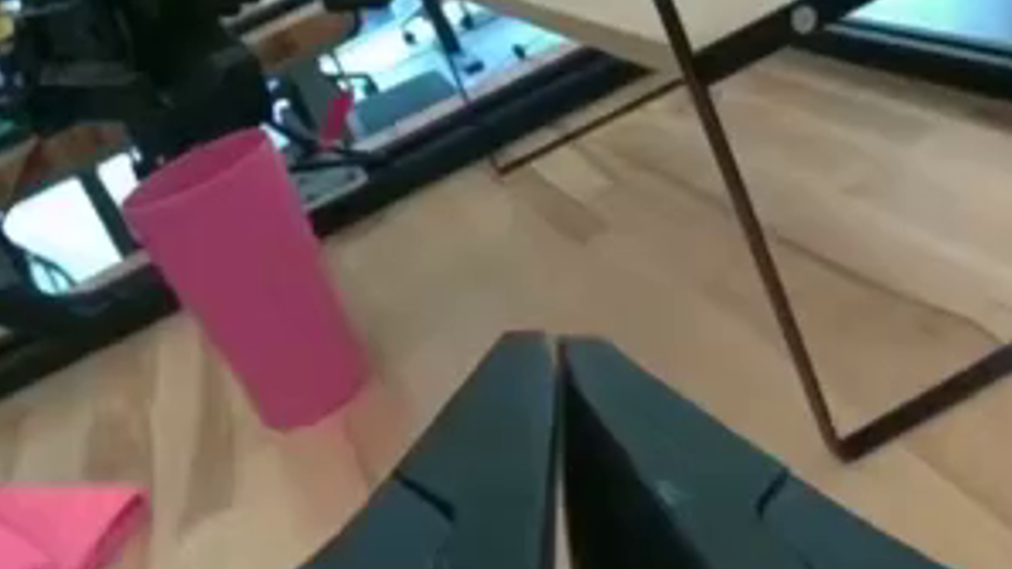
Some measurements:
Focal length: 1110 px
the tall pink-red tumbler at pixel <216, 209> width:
6 cm
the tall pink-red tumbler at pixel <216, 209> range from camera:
49 cm
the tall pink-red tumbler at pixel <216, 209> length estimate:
15 cm
